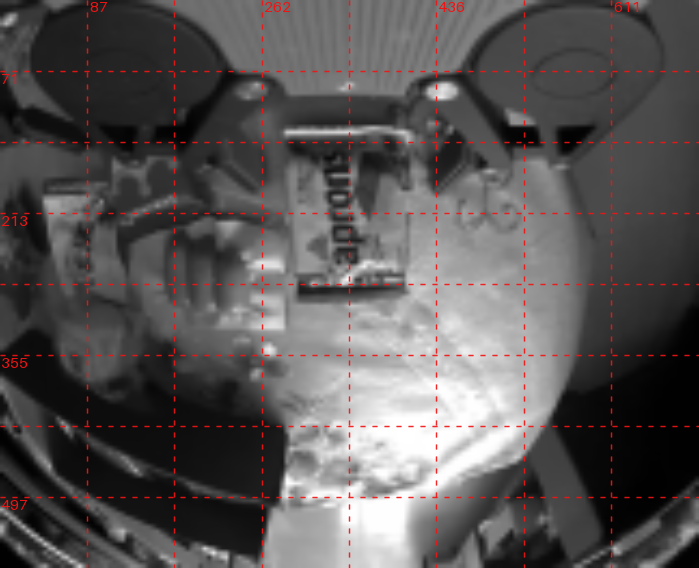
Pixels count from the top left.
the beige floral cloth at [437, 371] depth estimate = 0.194 m
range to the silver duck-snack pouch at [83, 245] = 0.154 m
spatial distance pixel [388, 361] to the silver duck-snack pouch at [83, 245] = 0.207 m
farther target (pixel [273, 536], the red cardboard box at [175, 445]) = Pixel [273, 536]
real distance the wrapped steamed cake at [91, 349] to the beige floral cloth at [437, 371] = 0.223 m
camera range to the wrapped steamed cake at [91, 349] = 0.153 m
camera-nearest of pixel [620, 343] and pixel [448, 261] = Pixel [448, 261]
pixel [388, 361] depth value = 0.191 m
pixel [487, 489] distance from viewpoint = 0.725 m
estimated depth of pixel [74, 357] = 0.152 m
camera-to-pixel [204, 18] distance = 0.036 m
